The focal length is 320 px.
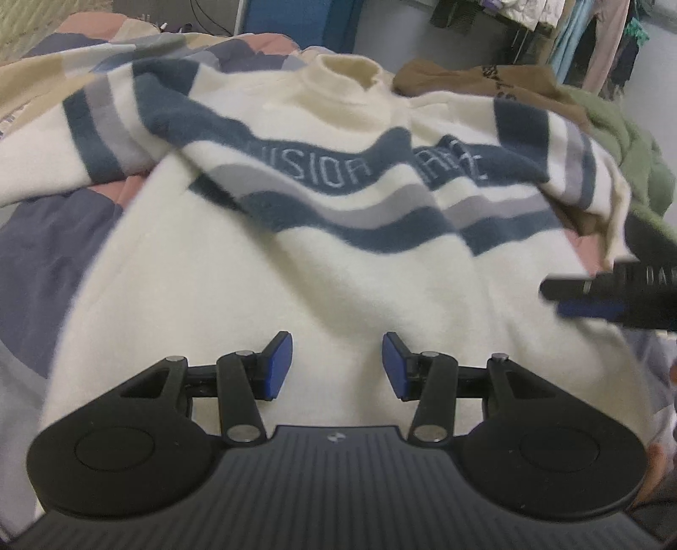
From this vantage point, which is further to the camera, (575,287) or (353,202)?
(353,202)

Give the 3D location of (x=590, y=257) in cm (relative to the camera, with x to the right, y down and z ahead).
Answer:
(38.2, -1.6, 37.4)

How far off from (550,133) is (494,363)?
1.516 ft

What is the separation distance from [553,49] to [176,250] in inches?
73.67

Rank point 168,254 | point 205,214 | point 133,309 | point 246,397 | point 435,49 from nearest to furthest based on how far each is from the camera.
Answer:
point 246,397 < point 133,309 < point 168,254 < point 205,214 < point 435,49

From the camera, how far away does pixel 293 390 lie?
15.1 centimetres

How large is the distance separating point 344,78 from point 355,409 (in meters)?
0.400

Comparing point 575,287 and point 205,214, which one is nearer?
point 575,287

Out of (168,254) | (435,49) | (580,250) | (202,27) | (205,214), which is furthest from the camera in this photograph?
(435,49)

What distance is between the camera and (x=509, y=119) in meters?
0.408

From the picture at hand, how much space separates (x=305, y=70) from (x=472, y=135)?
0.867 ft

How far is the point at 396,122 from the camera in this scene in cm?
39.3

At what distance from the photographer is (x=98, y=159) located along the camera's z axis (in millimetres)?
235

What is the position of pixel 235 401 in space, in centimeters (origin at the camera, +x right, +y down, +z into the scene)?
(-2.7, 3.4, 7.2)

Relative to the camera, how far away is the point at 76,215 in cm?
20.4

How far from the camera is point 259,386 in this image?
9.8cm

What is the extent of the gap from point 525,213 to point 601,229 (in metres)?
0.274

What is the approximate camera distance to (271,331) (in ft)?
0.563

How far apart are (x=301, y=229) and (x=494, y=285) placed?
158 mm

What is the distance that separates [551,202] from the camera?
1.277 feet

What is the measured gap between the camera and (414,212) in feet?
0.799

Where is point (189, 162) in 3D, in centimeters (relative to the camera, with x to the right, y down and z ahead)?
(-12.8, -9.0, 23.8)

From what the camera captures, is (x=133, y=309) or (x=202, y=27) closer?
(x=133, y=309)
